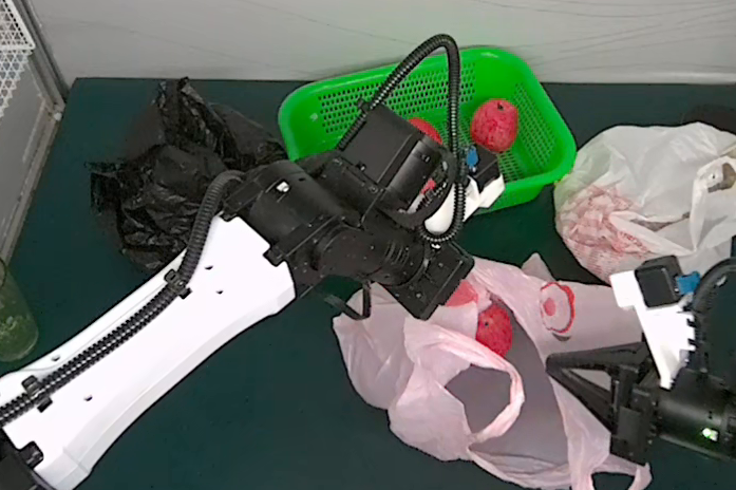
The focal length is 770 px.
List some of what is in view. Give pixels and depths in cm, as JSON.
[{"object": "black plastic bag", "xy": [184, 155], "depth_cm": 97.6}]
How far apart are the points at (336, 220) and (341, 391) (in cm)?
41.9
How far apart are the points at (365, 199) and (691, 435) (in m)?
0.297
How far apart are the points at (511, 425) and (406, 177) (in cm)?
21.5
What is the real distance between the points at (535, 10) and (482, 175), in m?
0.623
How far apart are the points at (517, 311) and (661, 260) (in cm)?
18.4
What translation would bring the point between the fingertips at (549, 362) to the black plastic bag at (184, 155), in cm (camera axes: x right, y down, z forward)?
-39.9, -17.9, 31.7
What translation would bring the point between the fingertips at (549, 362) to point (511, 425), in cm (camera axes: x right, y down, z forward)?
-4.0, 3.5, -5.2
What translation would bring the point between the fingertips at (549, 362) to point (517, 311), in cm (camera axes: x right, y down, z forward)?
-1.4, -2.8, 8.2
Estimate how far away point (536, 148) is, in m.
1.122
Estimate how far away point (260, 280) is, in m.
0.480
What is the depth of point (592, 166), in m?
1.080
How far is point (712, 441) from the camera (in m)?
0.560
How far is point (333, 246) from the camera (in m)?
0.514
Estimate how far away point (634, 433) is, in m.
0.573
